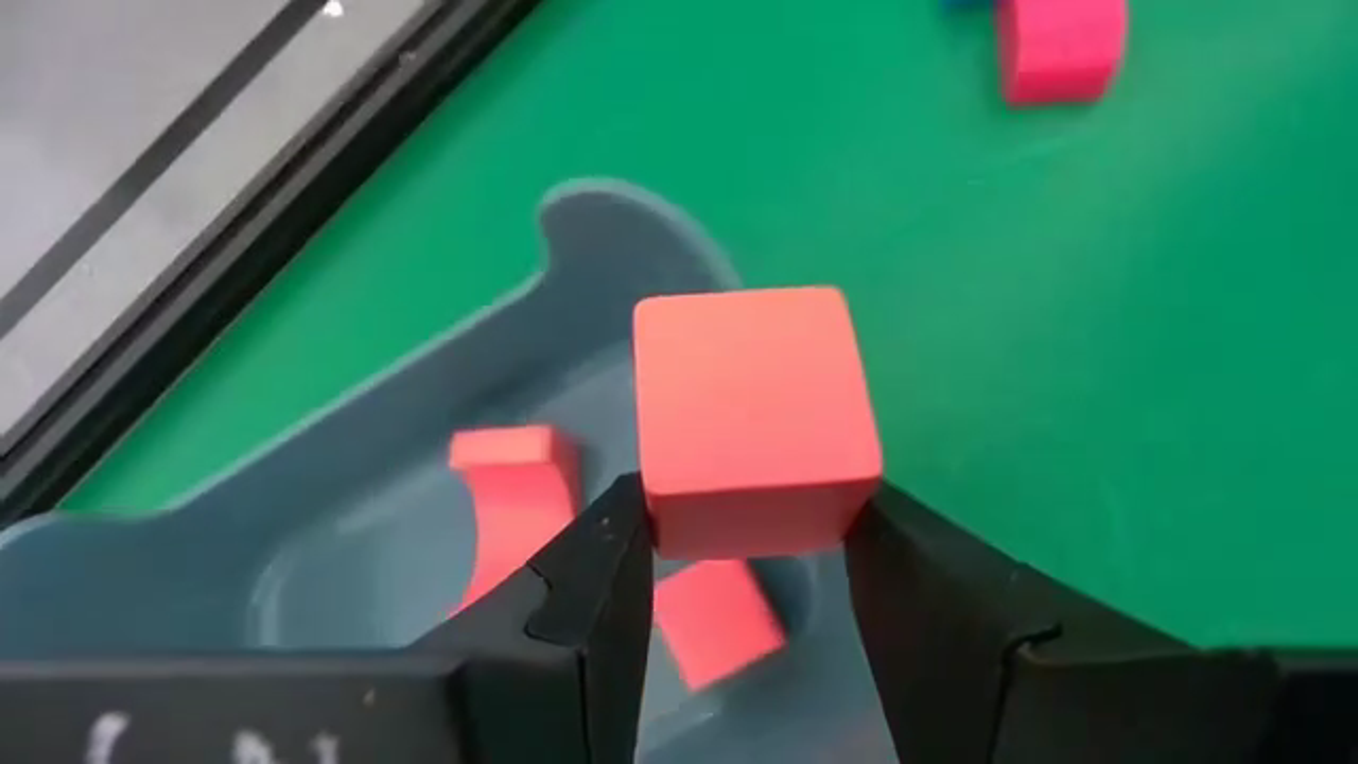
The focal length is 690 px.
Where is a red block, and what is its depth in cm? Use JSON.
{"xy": [756, 427], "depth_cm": 8.1}
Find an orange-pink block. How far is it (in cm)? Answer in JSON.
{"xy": [516, 463], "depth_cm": 19.2}
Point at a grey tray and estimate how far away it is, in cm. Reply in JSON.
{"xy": [308, 559], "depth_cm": 21.2}
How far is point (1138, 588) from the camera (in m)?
0.189
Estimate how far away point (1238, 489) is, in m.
0.189
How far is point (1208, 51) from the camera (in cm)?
21.3
